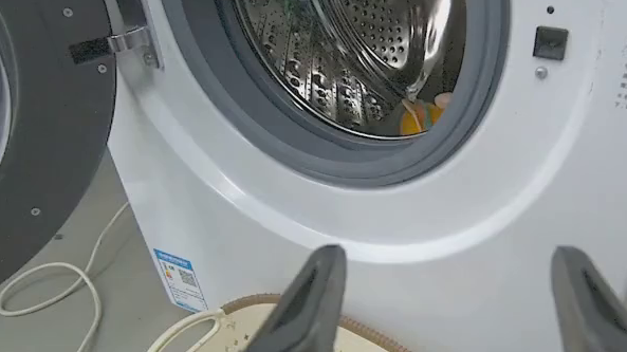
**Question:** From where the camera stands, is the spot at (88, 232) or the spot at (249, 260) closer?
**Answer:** The spot at (249, 260).

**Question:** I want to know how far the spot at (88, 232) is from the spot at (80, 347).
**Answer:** Approximately 13.0 inches.

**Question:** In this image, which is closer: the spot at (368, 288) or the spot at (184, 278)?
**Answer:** The spot at (368, 288).

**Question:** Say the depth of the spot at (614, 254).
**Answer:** Approximately 14.7 inches.

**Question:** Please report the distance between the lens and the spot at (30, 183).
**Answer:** Approximately 21.9 inches.

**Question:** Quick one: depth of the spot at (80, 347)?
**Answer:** Approximately 33.3 inches.

